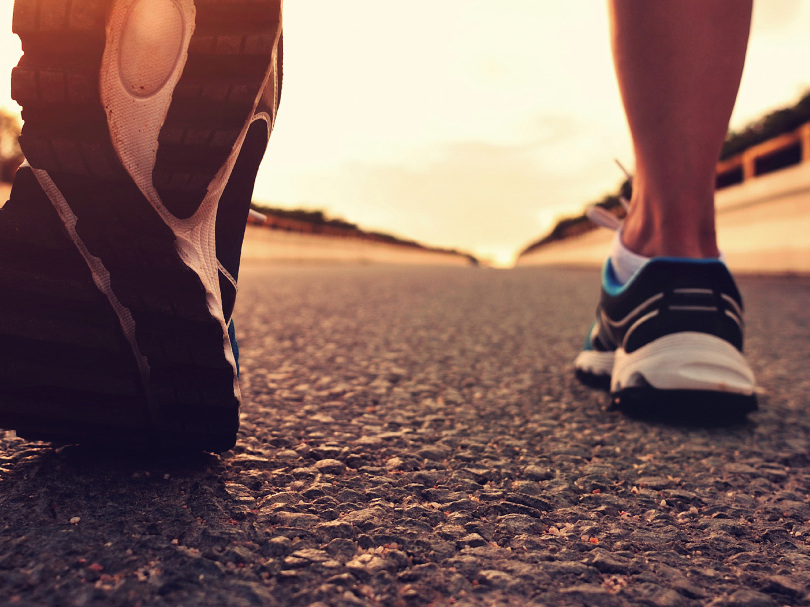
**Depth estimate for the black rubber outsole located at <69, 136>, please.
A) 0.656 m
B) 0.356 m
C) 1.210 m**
B)

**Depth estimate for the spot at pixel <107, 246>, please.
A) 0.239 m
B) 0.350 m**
B)

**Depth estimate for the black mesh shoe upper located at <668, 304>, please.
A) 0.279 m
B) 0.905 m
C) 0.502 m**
C)

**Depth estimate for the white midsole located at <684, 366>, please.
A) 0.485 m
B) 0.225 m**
A)

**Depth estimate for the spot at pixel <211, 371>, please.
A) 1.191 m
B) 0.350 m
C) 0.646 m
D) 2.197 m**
B)

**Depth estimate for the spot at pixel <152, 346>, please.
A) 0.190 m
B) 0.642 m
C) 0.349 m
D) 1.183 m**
C)

